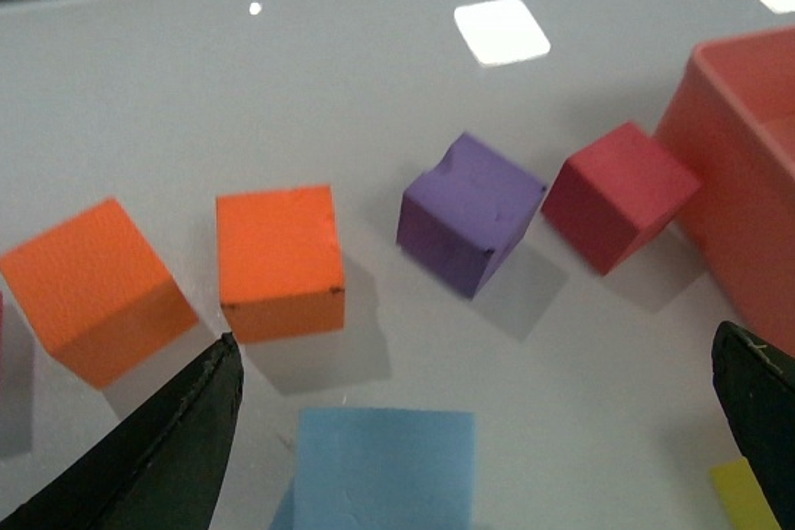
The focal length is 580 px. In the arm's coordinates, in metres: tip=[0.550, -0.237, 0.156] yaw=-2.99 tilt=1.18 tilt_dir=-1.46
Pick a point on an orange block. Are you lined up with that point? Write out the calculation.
Orange block: pixel (282, 263)
Where the gripper would land if lowered straight down: (393, 471)
Error right in the picture ≈ -0.051 m
Error up in the picture ≈ 0.103 m
Picture right, in the arm's axes = (cos(yaw), sin(yaw)) = (cos(-2.99), sin(-2.99)) = (-0.989, -0.151)
Picture up, in the arm's axes = (-sin(yaw), cos(yaw)) = (0.151, -0.989)
Move = error right × picture right + error up × picture up = -0.051 × (-0.989, -0.151) + 0.103 × (0.151, -0.989) = (0.066, -0.094) m
New position = tip + move = (0.550, -0.237) + (0.066, -0.094) = (0.616, -0.331) m
Length of the move = √(0.066² + (-0.094)²) = 0.115 m
Lined up (within 0.02 m)? 0.115 ≥ 0.02, so no
